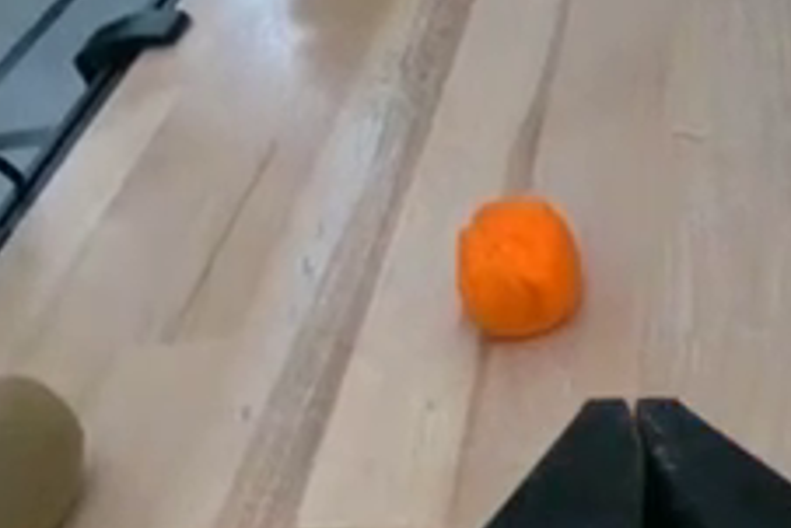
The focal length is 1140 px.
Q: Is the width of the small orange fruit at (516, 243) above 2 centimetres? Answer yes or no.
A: Yes
